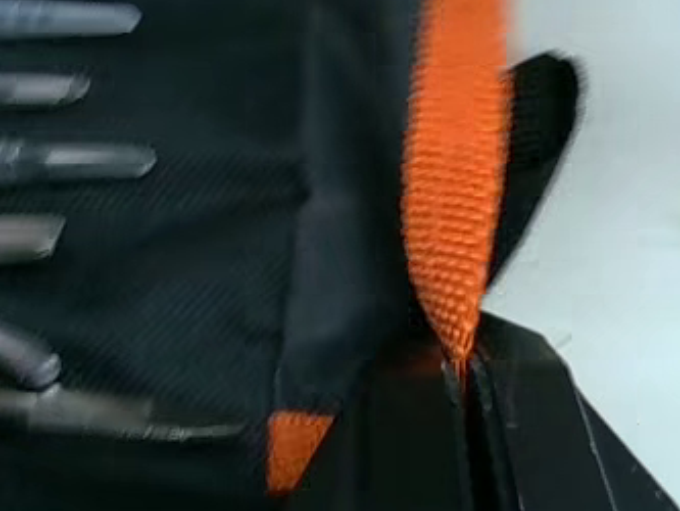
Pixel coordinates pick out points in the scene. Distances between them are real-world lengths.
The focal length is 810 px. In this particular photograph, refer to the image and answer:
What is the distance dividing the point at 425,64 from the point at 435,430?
53mm

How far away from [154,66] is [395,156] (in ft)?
0.144

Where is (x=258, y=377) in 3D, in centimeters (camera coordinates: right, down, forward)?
(-1.0, 1.5, 10.2)

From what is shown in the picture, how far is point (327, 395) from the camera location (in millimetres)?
99

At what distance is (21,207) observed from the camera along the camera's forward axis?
0.116 metres

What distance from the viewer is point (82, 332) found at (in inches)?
4.18

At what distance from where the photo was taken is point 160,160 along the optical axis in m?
0.118

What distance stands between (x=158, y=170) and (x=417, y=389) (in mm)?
60

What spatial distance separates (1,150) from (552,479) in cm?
9.3

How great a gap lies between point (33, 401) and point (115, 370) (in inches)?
0.40

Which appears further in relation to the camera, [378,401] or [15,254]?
[15,254]

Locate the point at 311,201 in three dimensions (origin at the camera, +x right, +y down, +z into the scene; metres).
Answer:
(-0.004, -0.007, 0.112)

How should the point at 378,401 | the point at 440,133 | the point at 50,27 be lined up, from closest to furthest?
1. the point at 378,401
2. the point at 440,133
3. the point at 50,27

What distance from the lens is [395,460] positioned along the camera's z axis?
0.216ft

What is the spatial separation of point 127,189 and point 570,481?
77 millimetres

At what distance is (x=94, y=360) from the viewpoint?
0.104 metres

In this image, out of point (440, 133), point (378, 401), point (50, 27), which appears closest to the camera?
point (378, 401)

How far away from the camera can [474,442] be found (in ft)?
0.235

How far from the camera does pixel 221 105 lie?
12.3 centimetres

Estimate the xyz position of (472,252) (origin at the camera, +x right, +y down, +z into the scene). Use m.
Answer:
(0.014, 0.000, 0.085)

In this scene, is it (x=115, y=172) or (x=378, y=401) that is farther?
(x=115, y=172)

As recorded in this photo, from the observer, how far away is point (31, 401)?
10.0cm
